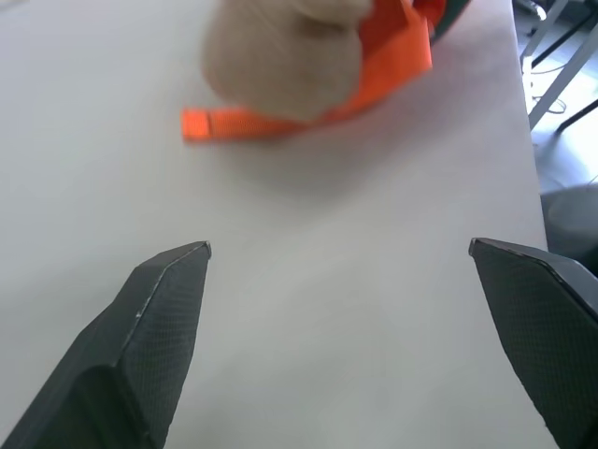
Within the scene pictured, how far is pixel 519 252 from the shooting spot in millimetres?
81

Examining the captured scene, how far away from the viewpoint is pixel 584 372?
0.061 metres

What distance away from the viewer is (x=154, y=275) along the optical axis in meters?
0.072

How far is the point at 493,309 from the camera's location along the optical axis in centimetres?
9.1

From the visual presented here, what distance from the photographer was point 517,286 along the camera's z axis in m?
0.080

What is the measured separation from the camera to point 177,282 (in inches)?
3.07

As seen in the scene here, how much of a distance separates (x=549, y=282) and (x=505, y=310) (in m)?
0.019

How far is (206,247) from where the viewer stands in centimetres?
10.0

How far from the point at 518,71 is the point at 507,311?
0.933 feet

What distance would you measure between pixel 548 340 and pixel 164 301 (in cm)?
7.4

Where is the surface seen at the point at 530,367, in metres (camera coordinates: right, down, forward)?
(0.048, 0.029, 0.075)

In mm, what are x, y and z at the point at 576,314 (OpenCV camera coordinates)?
(48, 15, 62)

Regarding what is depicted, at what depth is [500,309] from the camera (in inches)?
3.46

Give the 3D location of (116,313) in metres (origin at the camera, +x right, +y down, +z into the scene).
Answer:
(-0.032, 0.015, 0.064)

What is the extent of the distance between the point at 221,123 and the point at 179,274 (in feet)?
0.480

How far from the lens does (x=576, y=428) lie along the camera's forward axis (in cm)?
6.4
